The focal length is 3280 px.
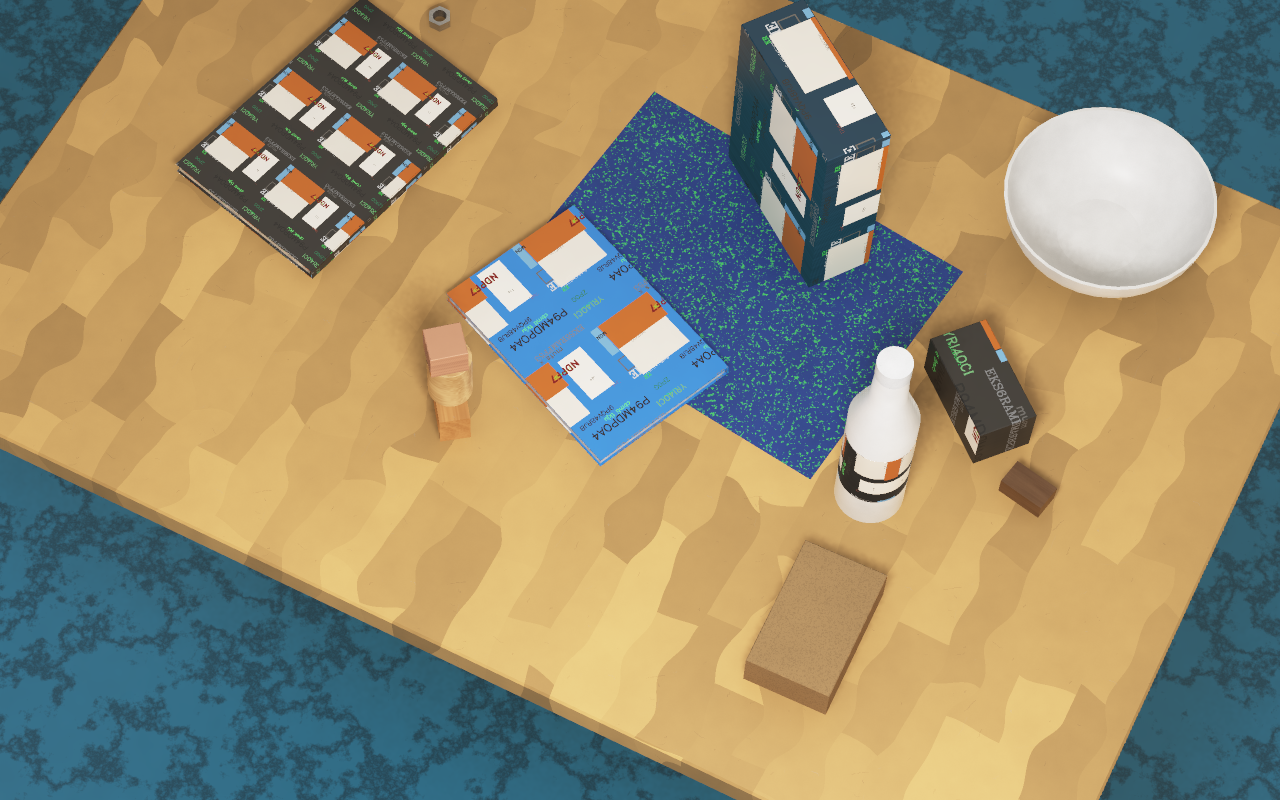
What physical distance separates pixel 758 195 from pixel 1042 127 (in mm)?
259

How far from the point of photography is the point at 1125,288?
2.833 m

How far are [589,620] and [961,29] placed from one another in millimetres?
1502

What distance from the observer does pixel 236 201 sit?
9.562 ft

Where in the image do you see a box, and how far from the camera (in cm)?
(807, 142), 274.5 cm

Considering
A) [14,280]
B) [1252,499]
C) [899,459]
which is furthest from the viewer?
[1252,499]

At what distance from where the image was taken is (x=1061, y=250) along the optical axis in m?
2.925

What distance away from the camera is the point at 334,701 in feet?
11.781

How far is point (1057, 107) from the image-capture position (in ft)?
13.066

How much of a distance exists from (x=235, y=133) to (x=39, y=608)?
88.4 cm

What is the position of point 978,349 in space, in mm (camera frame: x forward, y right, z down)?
(2819, 291, -43)

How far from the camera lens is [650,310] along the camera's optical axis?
9.432 feet

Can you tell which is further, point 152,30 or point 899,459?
point 152,30

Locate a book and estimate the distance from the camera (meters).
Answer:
[587, 334], 2.862 meters

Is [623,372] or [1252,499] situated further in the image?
[1252,499]

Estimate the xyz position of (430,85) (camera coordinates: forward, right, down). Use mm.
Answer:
(2978, -190, -286)

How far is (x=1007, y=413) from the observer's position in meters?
2.790

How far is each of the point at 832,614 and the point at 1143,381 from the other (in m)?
0.376

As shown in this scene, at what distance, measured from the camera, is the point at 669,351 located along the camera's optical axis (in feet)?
9.370
